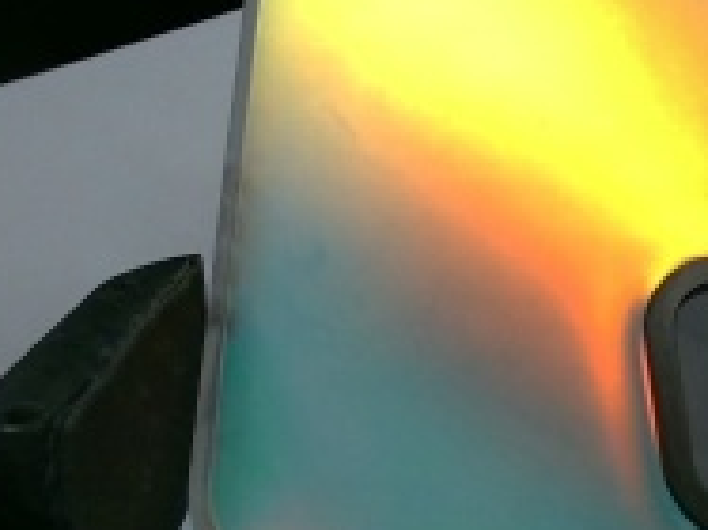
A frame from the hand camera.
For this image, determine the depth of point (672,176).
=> Around 99 mm
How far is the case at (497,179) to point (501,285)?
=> Around 15 mm
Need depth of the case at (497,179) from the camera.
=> Around 101 mm
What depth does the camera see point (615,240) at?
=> Around 95 mm
